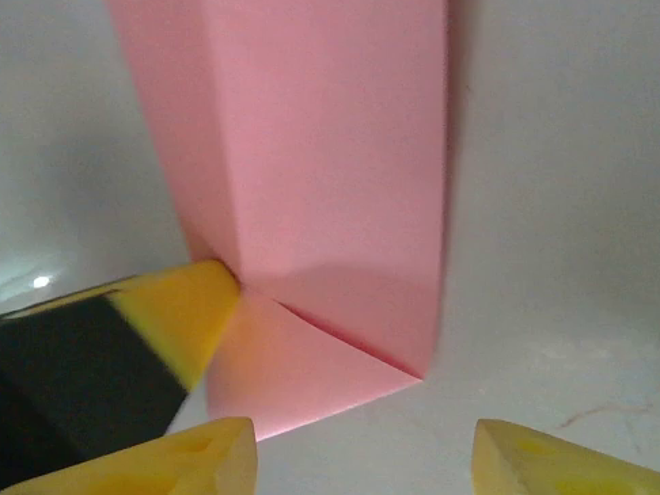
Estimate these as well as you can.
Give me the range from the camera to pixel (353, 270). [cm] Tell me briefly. Looks like 13.9 cm.
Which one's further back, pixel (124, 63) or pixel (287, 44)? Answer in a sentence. That would be pixel (124, 63).
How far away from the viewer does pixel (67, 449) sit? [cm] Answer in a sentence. I'd estimate 13.8 cm.
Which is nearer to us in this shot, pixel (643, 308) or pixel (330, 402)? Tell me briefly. Going with pixel (643, 308).
